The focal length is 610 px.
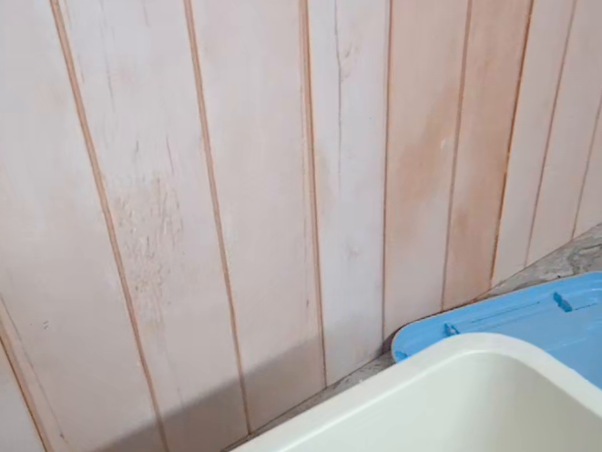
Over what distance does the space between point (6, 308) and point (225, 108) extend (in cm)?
16.2

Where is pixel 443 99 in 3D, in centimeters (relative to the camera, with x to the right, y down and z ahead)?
(9.8, -8.1, 48.0)

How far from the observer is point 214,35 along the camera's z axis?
34.5 centimetres

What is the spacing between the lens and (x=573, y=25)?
0.54 meters

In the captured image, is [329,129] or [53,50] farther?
[329,129]

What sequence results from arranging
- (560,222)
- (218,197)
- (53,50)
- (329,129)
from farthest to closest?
1. (560,222)
2. (329,129)
3. (218,197)
4. (53,50)

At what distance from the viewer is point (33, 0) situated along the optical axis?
0.28 m

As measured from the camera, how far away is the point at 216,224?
15.21 inches

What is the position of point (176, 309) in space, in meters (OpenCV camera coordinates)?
(-0.083, 0.052, 0.387)

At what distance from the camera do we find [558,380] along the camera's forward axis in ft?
0.91

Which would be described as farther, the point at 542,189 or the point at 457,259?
the point at 542,189

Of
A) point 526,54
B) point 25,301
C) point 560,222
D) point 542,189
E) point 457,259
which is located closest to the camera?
point 25,301

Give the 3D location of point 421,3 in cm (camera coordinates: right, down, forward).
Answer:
(7.3, -12.9, 43.3)

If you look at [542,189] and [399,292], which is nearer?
[399,292]

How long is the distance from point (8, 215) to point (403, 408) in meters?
0.21

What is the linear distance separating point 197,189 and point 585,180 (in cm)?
43.8

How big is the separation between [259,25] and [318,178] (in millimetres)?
106

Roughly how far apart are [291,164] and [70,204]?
149mm

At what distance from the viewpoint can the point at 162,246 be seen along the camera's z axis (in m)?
0.37

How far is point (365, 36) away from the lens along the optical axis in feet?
1.36

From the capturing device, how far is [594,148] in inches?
25.05

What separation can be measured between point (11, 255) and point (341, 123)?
8.88 inches

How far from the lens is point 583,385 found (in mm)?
275
